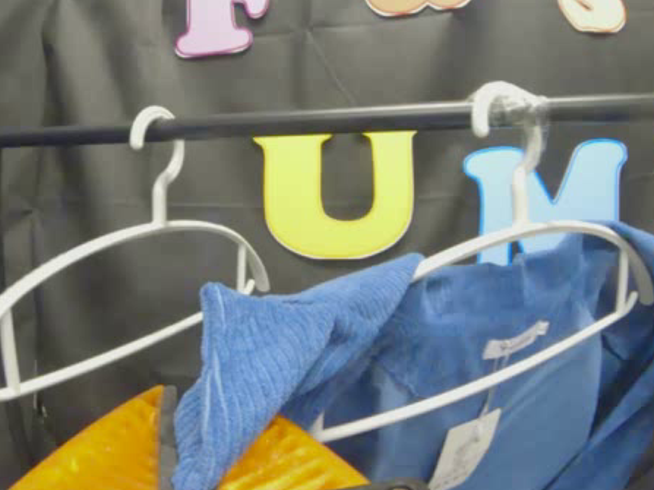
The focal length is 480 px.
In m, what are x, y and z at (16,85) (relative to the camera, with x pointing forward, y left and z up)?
(0.803, 0.675, 0.385)

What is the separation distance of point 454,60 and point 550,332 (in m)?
0.751

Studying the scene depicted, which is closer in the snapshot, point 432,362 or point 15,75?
point 432,362

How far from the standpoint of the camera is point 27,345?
854 millimetres

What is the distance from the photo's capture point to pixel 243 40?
89.9 centimetres

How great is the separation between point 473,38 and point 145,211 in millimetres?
793

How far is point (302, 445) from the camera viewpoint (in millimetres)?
119

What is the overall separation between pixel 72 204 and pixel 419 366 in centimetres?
85.5

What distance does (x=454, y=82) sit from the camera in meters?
0.878

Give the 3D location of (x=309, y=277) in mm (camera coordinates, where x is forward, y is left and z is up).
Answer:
(899, 31, -70)

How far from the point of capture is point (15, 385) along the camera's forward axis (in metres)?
0.207

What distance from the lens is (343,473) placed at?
4.09 inches

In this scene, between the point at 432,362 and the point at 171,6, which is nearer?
the point at 432,362

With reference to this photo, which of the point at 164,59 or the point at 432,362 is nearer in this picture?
the point at 432,362

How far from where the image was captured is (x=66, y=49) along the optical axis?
0.852m

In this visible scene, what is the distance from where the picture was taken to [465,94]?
2.880 feet

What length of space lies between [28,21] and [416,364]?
1.145 meters

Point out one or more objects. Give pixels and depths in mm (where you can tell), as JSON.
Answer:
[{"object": "blue corduroy jacket", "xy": [536, 402]}, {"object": "black rail", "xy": [389, 120], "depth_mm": 291}, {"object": "empty white hanger", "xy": [98, 297]}]
